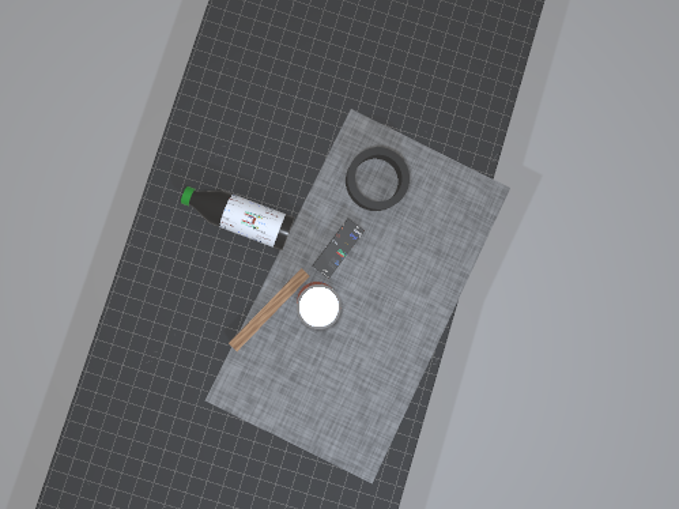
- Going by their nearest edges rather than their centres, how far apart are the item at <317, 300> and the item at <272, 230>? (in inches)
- 2.7 inches
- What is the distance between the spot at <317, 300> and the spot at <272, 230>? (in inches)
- 5.6 inches
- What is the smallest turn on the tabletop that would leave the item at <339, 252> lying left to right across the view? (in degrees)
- 53 degrees
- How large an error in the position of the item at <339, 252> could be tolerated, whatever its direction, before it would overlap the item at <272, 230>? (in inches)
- 2.1 inches
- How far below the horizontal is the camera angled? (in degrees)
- 87 degrees
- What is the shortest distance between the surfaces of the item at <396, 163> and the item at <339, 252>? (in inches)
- 1.1 inches
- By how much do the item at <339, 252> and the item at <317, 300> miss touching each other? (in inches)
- 0.4 inches
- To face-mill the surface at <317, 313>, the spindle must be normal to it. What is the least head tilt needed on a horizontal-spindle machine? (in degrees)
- 90 degrees
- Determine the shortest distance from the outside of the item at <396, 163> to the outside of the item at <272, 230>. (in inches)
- 3.9 inches
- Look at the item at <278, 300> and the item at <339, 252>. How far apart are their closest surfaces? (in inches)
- 0.6 inches
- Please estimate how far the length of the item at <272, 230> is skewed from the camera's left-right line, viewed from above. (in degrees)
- 21 degrees
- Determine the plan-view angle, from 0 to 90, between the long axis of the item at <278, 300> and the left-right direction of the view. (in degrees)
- 46 degrees
